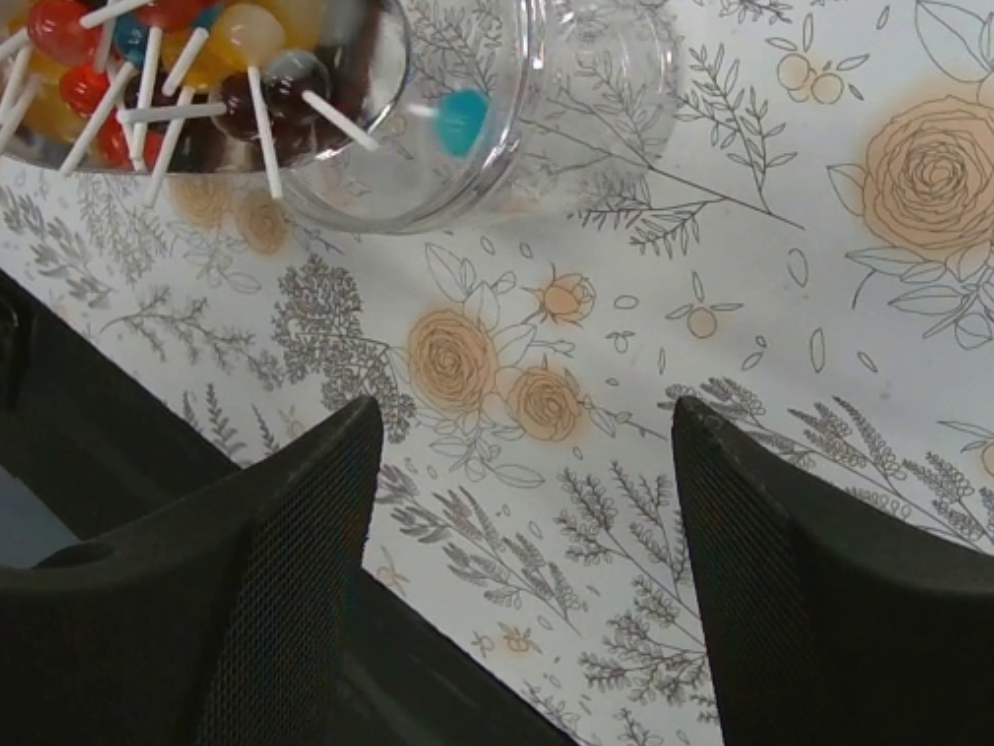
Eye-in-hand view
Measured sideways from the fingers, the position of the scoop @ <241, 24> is 6.1 cm left.
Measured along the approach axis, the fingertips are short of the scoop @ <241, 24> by 7.1 cm.
